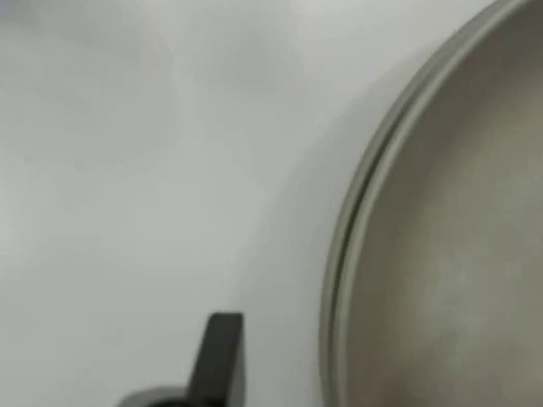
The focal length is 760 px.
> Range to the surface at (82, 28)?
233 mm
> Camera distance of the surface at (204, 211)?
240 mm
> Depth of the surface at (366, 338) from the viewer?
230 mm
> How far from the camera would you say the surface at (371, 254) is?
224 mm
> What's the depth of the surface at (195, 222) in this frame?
239 mm
